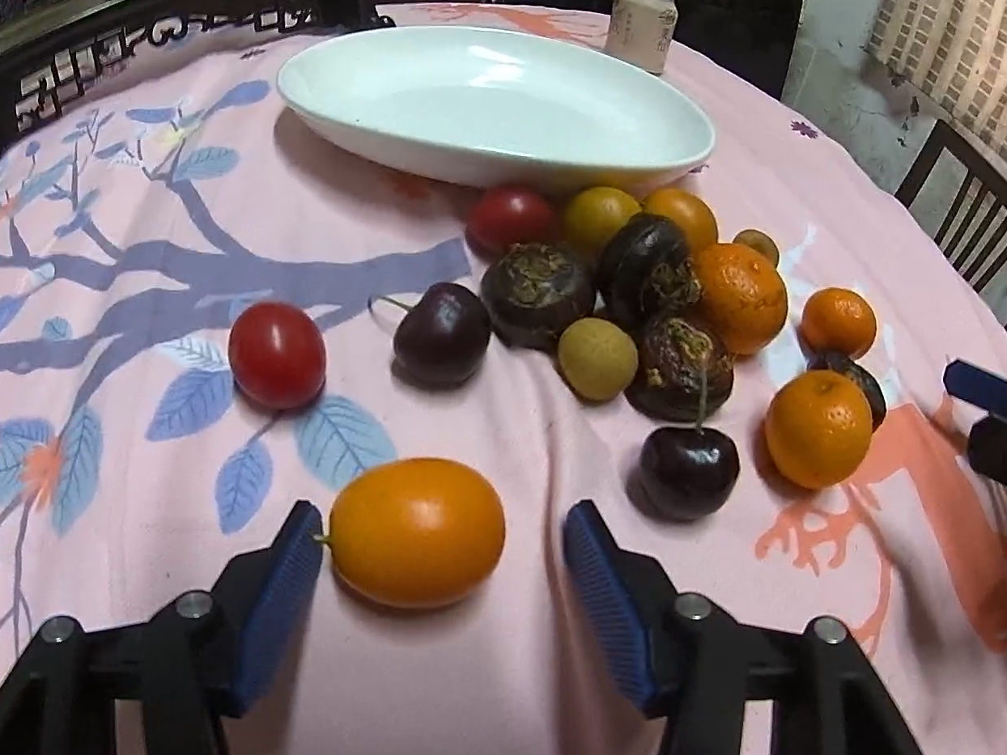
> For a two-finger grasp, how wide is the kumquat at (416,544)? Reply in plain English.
It measures about 1.5 inches.
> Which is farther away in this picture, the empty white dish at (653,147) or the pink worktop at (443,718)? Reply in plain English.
The empty white dish lies farther out.
